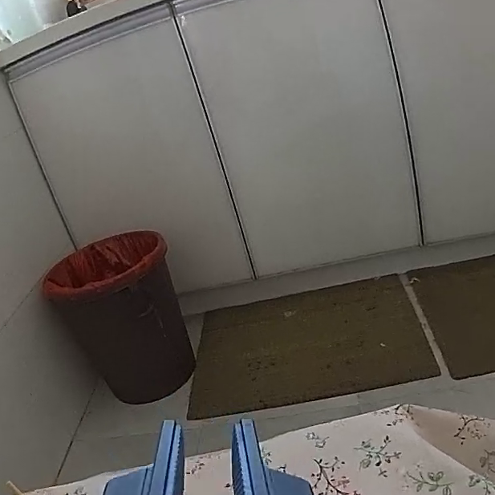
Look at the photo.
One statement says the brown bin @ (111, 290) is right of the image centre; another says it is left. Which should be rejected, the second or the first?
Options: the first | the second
the first

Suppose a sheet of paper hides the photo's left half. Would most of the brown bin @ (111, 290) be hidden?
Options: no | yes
yes

